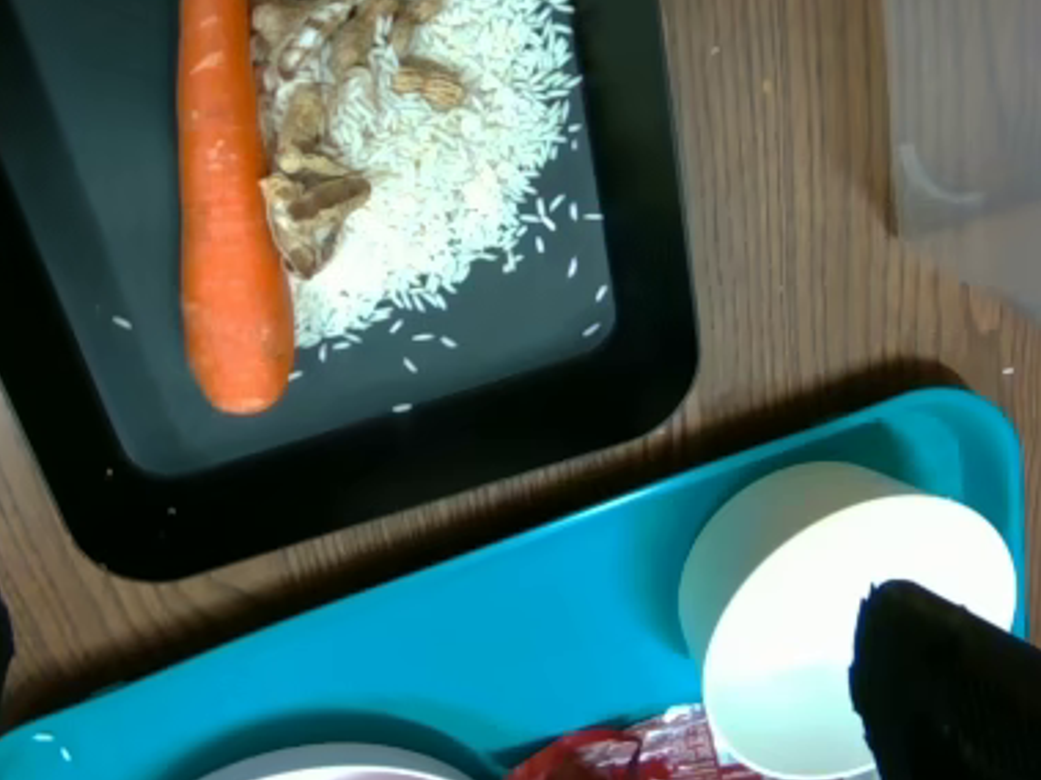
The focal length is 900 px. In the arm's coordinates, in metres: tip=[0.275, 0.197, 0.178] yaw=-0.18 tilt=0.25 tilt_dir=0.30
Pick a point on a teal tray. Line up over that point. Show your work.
Teal tray: at (515, 649)
Where the gripper would land: (303, 229)
Error right in the picture ≈ 0.075 m
Error up in the picture ≈ -0.177 m
Picture right, in the arm's axes = (cos(yaw), sin(yaw)) = (cos(-0.18), sin(-0.18)) = (0.984, -0.179)
Picture up, in the arm's axes = (-sin(yaw), cos(yaw)) = (0.179, 0.984)
Move = error right · picture right + error up · picture up = 0.075 · (0.984, -0.179) + (-0.177) · (0.179, 0.984) = (0.042, -0.188) m
New position = tip + move = (0.275, 0.197) + (0.042, -0.188) = (0.317, 0.009) m
Distance to move = √(0.042² + (-0.188)²) = 0.193 m
Lined up to begin with (within 0.02 m)? 0.193 ≥ 0.02, so no
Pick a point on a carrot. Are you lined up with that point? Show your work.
Carrot: at (232, 270)
Where the gripper would land: (303, 229)
Error right in the picture ≈ -0.020 m
Error up in the picture ≈ -0.010 m
Picture right, in the arm's axes = (cos(yaw), sin(yaw)) = (cos(-0.18), sin(-0.18)) = (0.984, -0.179)
Picture up, in the arm's axes = (-sin(yaw), cos(yaw)) = (0.179, 0.984)
Move = error right · picture right + error up · picture up = -0.020 · (0.984, -0.179) + (-0.010) · (0.179, 0.984) = (-0.021, -0.006) m
New position = tip + move = (0.275, 0.197) + (-0.021, -0.006) = (0.254, 0.191) m
Distance to move = √((-0.021)² + (-0.006)²) = 0.022 m
Lined up (within 0.02 m)? 0.022 ≥ 0.02, so no
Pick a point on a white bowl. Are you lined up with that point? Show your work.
White bowl: at (830, 531)
Where the gripper would land: (303, 229)
Error right in the picture ≈ 0.167 m
Error up in the picture ≈ -0.106 m
Picture right, in the arm's axes = (cos(yaw), sin(yaw)) = (cos(-0.18), sin(-0.18)) = (0.984, -0.179)
Picture up, in the arm's axes = (-sin(yaw), cos(yaw)) = (0.179, 0.984)
Move = error right · picture right + error up · picture up = 0.167 · (0.984, -0.179) + (-0.106) · (0.179, 0.984) = (0.145, -0.134) m
New position = tip + move = (0.275, 0.197) + (0.145, -0.134) = (0.420, 0.063) m
Distance to move = √(0.145² + (-0.134)²) = 0.197 m
Lined up (within 0.02 m)? 0.197 ≥ 0.02, so no
